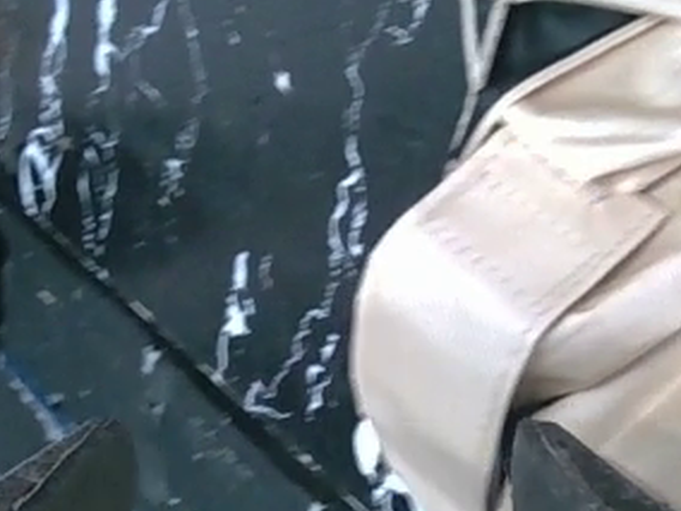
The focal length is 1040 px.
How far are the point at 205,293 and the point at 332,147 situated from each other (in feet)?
0.25

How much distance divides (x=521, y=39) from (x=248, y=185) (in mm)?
106

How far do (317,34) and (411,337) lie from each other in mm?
129

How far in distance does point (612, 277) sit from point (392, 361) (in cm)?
3.9

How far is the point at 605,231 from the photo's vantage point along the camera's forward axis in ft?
0.52

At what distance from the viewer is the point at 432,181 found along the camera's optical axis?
0.25 m

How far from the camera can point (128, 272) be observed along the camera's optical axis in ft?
1.18

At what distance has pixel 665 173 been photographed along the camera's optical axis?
0.16m

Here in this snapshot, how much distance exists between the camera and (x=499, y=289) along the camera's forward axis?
6.18 inches

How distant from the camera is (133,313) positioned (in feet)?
1.19

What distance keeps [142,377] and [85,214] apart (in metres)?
0.06

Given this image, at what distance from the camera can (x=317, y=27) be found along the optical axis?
27.4 centimetres

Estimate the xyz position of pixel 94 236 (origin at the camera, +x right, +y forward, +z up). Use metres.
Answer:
(-0.087, 0.376, 0.006)

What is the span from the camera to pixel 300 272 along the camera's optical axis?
11.37 inches

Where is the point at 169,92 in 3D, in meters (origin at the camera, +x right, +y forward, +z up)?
(-0.053, 0.331, 0.051)

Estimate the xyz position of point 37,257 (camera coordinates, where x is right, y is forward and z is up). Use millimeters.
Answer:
(-120, 416, -1)

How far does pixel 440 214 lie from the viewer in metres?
0.17

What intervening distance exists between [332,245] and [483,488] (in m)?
0.12
